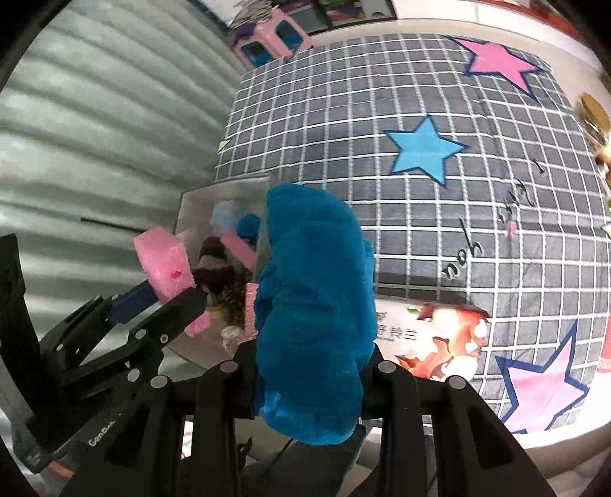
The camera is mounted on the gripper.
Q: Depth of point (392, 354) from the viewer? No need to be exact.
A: 0.23 m
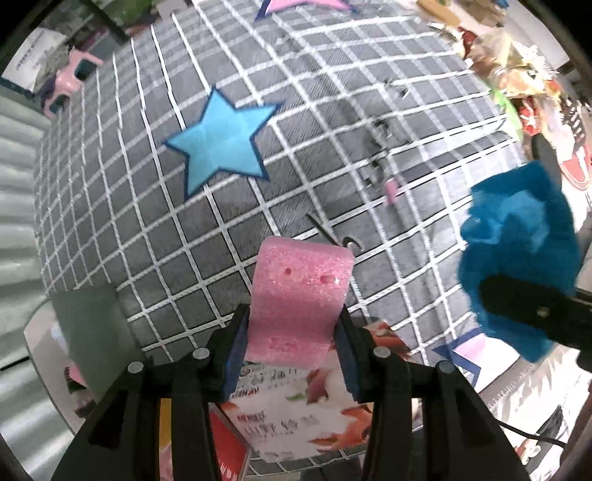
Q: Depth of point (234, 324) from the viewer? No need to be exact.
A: 0.10 m
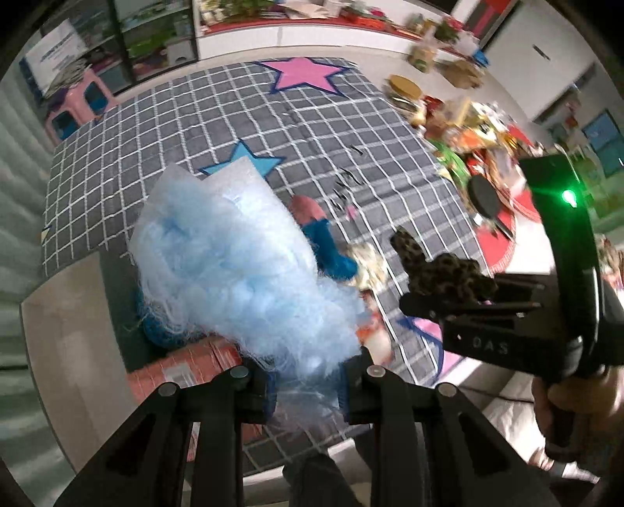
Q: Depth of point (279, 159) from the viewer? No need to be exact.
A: 0.36 m
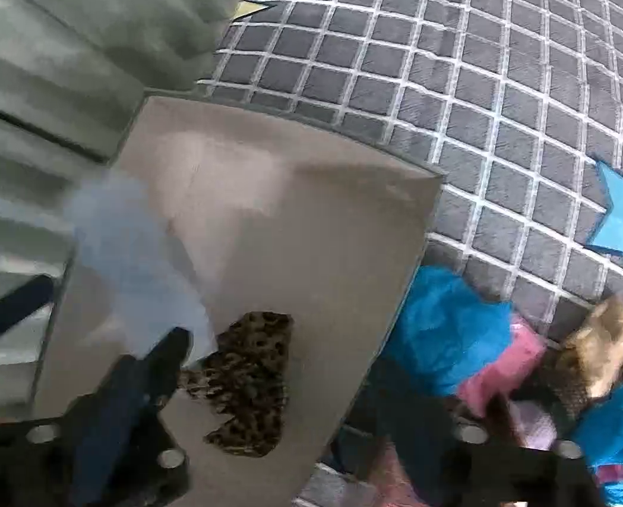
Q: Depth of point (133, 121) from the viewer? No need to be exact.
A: 0.22 m
